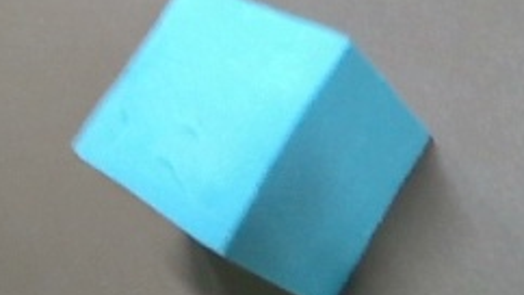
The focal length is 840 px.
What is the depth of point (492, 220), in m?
0.23
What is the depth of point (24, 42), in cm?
35.7
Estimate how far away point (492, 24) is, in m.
0.26
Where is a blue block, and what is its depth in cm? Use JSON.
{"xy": [247, 122], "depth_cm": 20.0}
